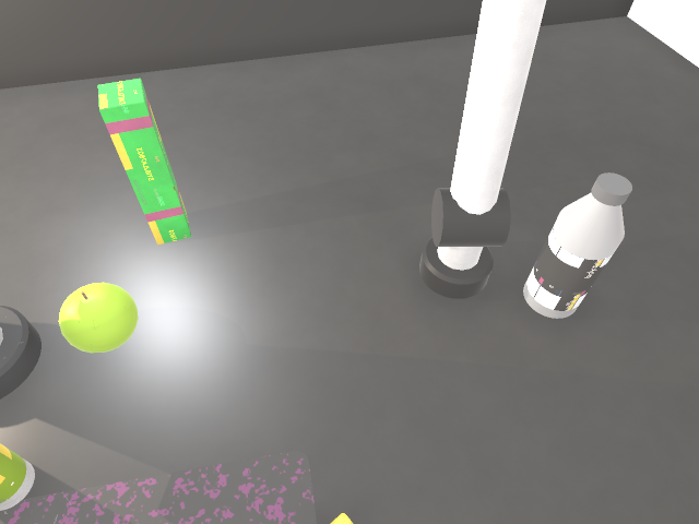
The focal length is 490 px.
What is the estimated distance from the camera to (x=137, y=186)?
1.740 feet

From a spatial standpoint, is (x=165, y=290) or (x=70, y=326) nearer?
(x=70, y=326)

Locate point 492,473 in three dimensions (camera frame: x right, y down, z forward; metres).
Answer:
(0.128, 0.190, 0.436)

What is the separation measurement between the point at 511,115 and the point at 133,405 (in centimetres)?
44.1

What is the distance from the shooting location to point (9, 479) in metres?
0.394

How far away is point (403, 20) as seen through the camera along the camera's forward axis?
915mm

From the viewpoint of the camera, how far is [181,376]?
0.492 metres

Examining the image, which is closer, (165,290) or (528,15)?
(528,15)

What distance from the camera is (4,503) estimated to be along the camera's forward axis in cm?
40.4

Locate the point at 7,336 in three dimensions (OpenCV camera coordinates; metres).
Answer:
(-0.337, 0.074, 0.478)

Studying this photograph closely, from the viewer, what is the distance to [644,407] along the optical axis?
47.8cm

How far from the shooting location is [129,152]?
1.633ft

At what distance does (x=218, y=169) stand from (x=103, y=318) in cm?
30.0

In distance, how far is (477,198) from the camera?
46.7 centimetres

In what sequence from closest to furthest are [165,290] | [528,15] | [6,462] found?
[528,15] < [6,462] < [165,290]

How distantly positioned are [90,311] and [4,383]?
0.106 m

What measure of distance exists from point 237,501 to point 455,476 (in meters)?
0.193
